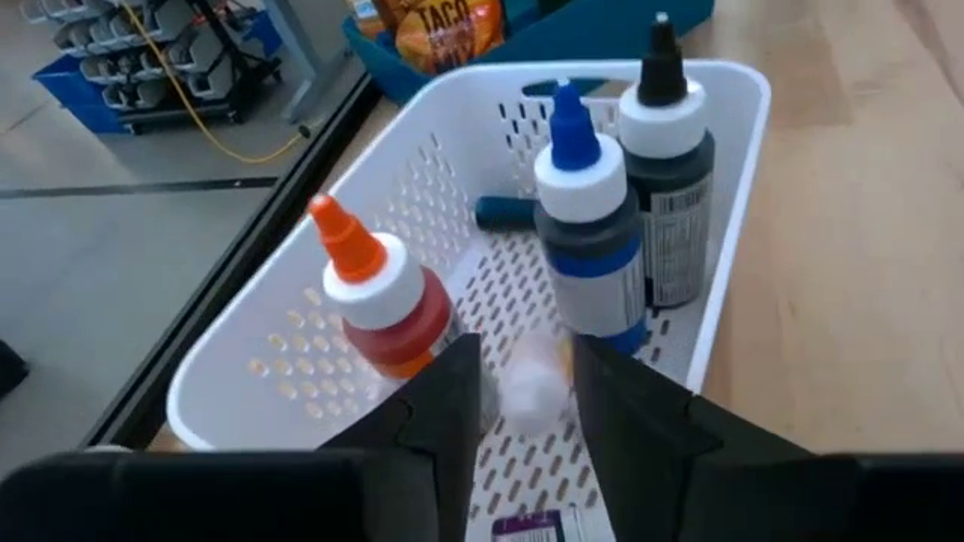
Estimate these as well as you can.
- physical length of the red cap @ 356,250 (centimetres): 2.5
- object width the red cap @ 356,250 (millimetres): 11
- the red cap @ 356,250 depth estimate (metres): 0.131
